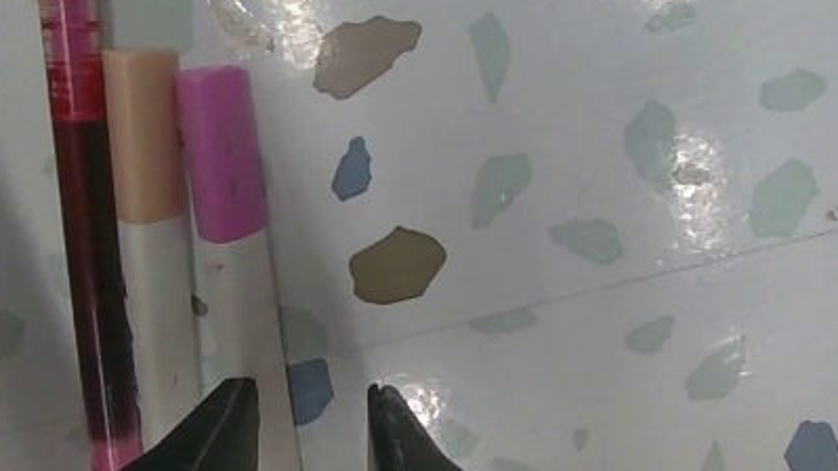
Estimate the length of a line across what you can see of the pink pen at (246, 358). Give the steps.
True span ≈ 1.2 cm
Edges: (221, 362), (281, 354)
Apparent span = √((281 − 221)² + (362 − 354)²) = 61 px
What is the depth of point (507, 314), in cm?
16.1
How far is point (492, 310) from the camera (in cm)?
16.1
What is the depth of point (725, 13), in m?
0.143
